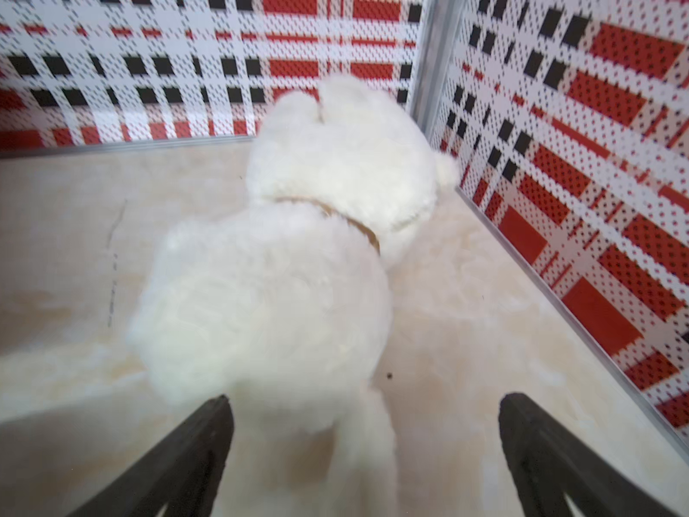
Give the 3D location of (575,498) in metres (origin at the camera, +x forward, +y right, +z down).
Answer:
(0.062, 0.052, 0.050)

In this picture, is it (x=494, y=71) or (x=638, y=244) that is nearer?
(x=638, y=244)

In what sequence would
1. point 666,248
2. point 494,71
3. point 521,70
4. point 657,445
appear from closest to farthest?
point 657,445, point 666,248, point 521,70, point 494,71

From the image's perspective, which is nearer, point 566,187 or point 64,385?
point 64,385

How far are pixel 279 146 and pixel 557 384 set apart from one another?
0.829ft

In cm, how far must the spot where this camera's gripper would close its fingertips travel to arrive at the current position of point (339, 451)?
4.6

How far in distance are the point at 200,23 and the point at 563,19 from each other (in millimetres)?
408

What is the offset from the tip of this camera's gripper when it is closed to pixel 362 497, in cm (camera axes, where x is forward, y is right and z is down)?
(2.3, 0.1, 4.2)

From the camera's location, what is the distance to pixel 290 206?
0.155 meters

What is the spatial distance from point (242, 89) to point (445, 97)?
0.309m

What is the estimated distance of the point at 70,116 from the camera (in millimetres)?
401

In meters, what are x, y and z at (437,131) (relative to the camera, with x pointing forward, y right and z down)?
(0.482, 0.160, -0.203)

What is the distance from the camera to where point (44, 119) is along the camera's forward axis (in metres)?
0.395

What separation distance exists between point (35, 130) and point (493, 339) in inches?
23.12

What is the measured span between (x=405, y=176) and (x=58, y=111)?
1.547ft

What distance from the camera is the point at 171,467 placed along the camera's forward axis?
0.071 m

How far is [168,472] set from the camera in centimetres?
7.0

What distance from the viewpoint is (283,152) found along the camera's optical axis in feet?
0.614

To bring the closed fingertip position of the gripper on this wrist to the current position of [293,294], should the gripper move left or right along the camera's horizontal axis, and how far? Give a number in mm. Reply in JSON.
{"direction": "left", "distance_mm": 28}

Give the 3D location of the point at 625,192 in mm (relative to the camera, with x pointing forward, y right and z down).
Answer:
(237, 248, -54)

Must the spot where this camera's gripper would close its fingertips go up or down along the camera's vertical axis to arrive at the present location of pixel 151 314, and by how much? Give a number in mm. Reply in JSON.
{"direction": "up", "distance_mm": 28}

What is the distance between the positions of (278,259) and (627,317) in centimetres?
32.2

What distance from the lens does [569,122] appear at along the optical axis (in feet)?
0.894

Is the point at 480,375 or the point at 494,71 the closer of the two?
the point at 480,375

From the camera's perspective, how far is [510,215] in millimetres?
367

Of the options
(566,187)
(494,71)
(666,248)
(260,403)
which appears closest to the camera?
(260,403)

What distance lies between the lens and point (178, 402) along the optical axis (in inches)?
4.67
